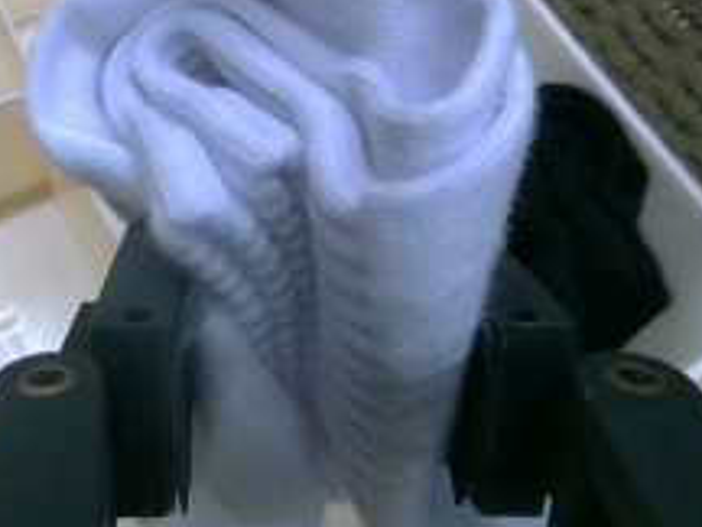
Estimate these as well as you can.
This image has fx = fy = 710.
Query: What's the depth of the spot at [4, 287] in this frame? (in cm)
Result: approximately 18.3 cm
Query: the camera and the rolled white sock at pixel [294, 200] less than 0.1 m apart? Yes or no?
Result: yes
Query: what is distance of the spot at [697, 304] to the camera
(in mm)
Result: approximately 173 mm
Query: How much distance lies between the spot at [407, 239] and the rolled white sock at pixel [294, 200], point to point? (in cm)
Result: approximately 1.6 cm
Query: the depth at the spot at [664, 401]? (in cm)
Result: approximately 7.3 cm
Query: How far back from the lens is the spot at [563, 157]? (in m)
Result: approximately 0.175 m
